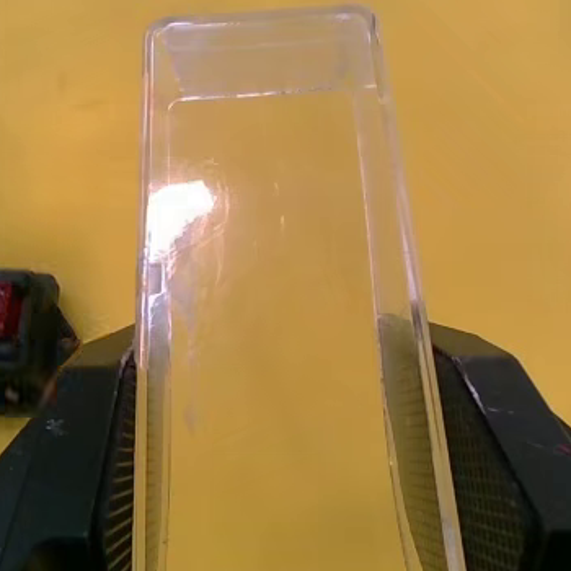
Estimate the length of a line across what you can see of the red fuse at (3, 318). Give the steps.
Real span ≈ 1.8 cm
Edge pixels: (0, 339), (9, 283)
Span in the image = √((9 − 0)² + (339 − 283)²) = 57 px
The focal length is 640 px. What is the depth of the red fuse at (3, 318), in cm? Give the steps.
Depth = focal length × real span ÷ span in the image = 640 × 1.8 ÷ 57 = 20.2 cm
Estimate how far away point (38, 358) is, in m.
0.199
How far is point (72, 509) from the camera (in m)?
0.061
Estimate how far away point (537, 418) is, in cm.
6.7
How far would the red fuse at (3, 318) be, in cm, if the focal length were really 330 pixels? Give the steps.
Depth = focal length × real span ÷ span in the image = 330 × 1.8 ÷ 57 = 10.4 cm
